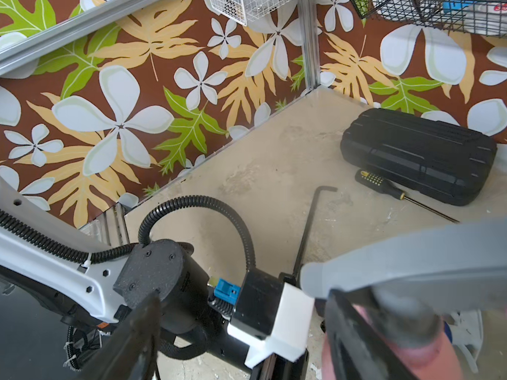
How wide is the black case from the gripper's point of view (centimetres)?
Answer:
14.1cm
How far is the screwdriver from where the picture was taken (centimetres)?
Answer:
50.6cm
